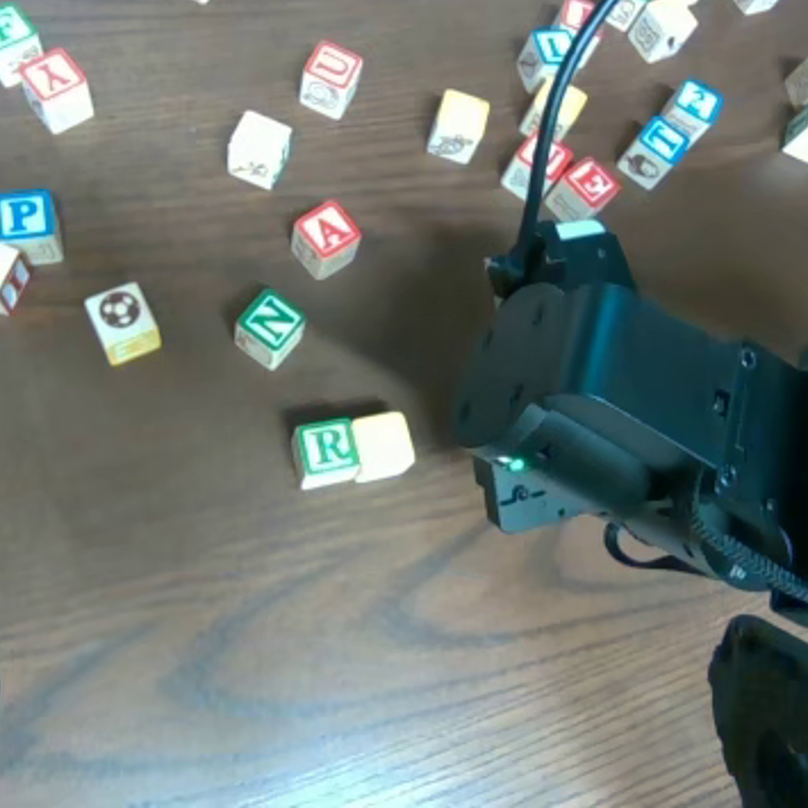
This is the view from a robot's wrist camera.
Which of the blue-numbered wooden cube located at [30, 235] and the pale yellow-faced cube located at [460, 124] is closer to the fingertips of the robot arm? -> The nearer one: the blue-numbered wooden cube.
